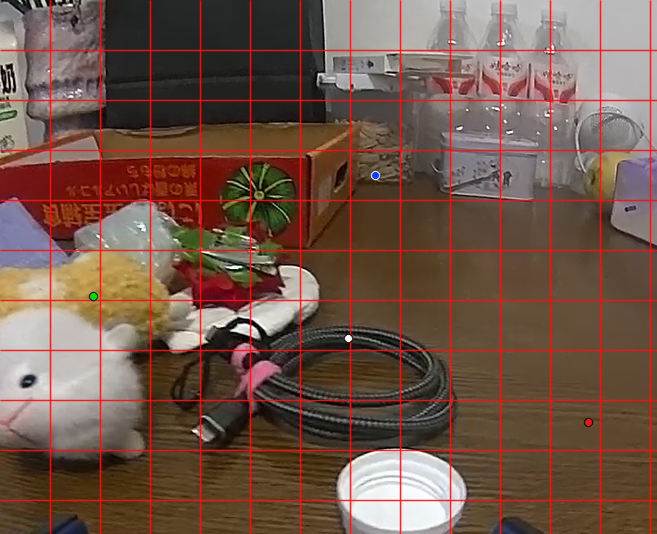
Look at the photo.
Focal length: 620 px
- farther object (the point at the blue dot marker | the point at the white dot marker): the point at the blue dot marker
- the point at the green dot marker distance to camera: 0.260 metres
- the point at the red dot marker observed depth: 0.247 metres
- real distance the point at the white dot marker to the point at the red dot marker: 0.120 metres
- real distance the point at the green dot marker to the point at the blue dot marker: 0.474 metres
